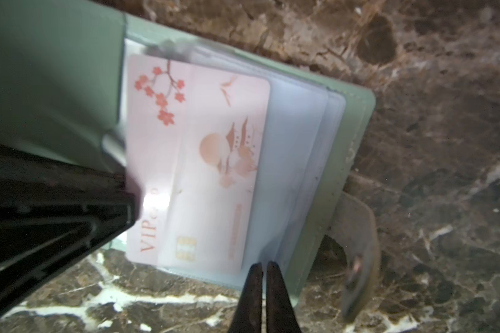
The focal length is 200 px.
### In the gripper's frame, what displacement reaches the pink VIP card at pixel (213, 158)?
Left 1.9 cm, up 4.9 cm, forward 1.4 cm.

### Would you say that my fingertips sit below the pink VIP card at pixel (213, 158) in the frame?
Yes.

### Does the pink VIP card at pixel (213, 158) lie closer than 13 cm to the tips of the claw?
Yes.

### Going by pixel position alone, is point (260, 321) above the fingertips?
No.

